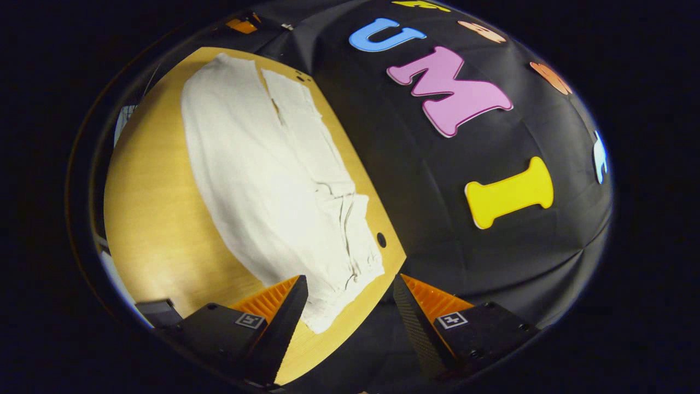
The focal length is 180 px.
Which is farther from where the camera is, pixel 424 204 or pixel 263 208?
pixel 424 204

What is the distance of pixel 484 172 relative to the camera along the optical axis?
382 millimetres

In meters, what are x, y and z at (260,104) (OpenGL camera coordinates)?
(-0.234, 0.282, -0.338)

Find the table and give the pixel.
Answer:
[153, 219]

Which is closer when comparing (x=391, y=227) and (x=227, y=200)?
(x=227, y=200)

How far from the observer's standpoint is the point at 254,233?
0.765 ft

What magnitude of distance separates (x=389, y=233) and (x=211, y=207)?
0.544 meters

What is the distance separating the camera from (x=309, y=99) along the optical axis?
54.6 cm

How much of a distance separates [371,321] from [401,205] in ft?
1.722

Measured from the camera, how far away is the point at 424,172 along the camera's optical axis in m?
0.510

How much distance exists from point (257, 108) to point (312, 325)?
1.755 ft

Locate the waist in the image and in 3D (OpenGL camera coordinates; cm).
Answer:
[350,262], at (-0.1, -16.1, -38.0)

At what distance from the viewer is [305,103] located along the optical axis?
517mm

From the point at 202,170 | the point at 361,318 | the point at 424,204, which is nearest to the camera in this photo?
the point at 202,170

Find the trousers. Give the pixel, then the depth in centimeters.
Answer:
[262, 180], 28.1 centimeters

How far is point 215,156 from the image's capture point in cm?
21.5

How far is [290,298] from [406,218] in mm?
556

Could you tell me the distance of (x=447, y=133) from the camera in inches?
16.74

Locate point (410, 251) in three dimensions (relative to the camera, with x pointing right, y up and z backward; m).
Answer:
(0.228, -0.220, -0.615)

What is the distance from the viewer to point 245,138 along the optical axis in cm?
27.6
